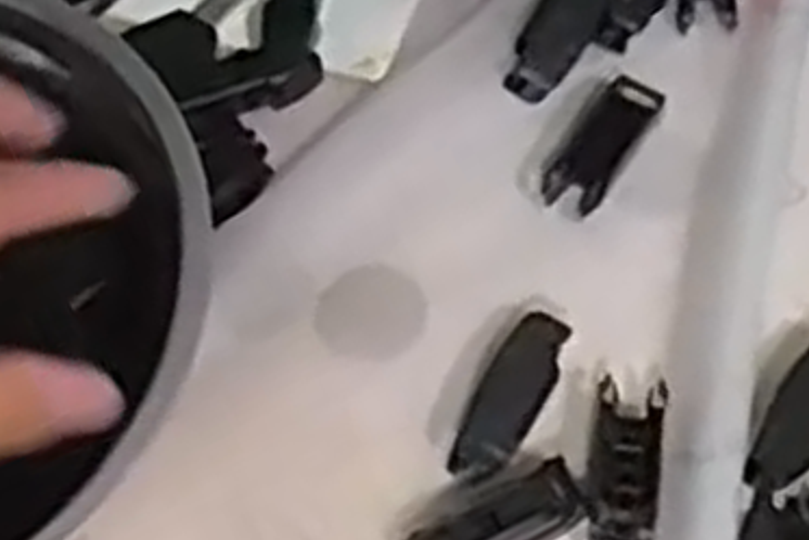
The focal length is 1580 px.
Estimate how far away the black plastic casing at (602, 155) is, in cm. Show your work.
Edges: (634, 78), (549, 207)
Real span ≈ 4.6 cm
Apparent span = √((634 − 549)² + (207 − 78)²) = 154 px
Distance from the camera = focal length × real span ÷ apparent span = 1580 × 4.6 ÷ 154 = 47.2 cm
